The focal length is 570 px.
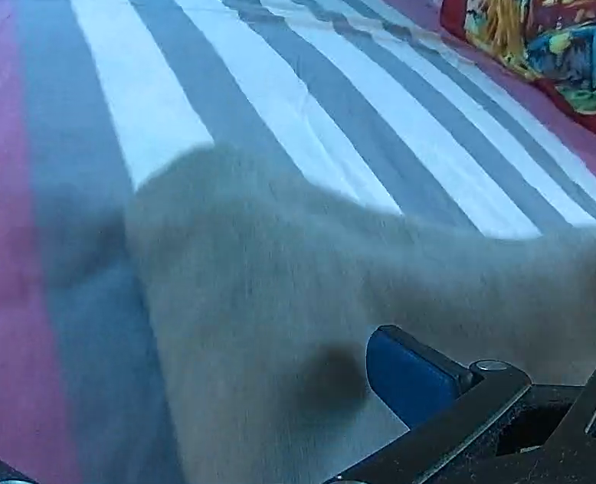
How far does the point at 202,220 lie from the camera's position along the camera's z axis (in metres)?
0.179

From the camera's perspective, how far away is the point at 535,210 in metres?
0.414

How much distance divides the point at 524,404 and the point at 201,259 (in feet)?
0.354

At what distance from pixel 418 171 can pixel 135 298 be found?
0.242 m

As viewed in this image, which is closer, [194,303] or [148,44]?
[194,303]

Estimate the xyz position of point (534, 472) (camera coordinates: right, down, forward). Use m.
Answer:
(0.032, 0.031, 0.067)

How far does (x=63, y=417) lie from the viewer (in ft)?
0.535

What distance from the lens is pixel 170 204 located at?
0.639 feet

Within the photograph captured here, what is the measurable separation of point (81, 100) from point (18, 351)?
0.602 ft

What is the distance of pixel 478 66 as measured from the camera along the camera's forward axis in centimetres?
71.5

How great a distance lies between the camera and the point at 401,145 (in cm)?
41.4

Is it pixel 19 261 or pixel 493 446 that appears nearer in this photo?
pixel 493 446

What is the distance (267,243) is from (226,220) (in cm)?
1.6

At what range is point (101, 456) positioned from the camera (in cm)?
15.8

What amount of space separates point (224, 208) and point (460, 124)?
0.364 meters

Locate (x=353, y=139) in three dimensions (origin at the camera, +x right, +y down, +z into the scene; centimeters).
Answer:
(4.0, -7.0, 39.5)

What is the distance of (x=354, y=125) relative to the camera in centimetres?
41.2

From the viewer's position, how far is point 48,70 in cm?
32.4

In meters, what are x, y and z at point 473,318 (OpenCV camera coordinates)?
(0.058, 0.026, 0.183)

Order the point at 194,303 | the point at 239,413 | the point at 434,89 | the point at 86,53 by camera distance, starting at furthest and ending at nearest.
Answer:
the point at 434,89 > the point at 86,53 > the point at 194,303 > the point at 239,413

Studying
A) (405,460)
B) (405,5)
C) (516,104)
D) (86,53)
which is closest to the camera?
(405,460)

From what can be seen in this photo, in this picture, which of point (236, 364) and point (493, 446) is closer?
point (493, 446)

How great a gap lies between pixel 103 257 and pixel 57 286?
0.026 m
